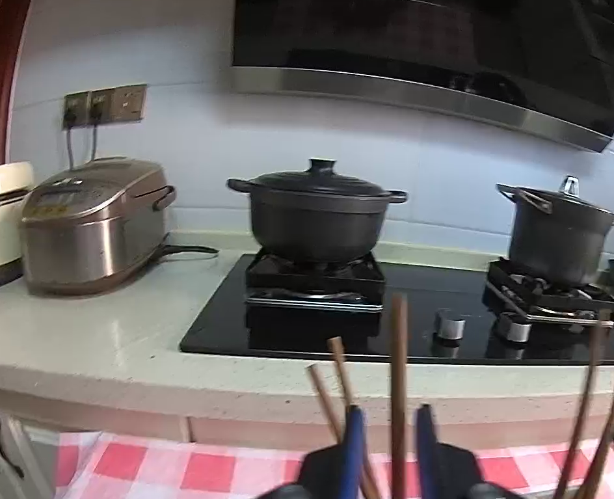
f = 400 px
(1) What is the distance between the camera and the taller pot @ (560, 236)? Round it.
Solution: It's about 0.60m away.
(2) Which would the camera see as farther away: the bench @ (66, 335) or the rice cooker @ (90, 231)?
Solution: The rice cooker, by depth.
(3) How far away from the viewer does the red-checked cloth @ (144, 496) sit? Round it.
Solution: Maybe 0.34m.
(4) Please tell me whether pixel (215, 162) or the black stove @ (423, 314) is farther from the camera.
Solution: Pixel (215, 162) is further away.
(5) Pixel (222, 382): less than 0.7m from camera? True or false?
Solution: True
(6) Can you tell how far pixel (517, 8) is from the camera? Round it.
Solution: Roughly 0.62m from the viewpoint.
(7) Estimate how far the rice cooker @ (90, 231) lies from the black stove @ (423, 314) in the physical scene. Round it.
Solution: Best guess: 0.56m.
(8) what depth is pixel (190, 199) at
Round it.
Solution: Depth: 0.96m.
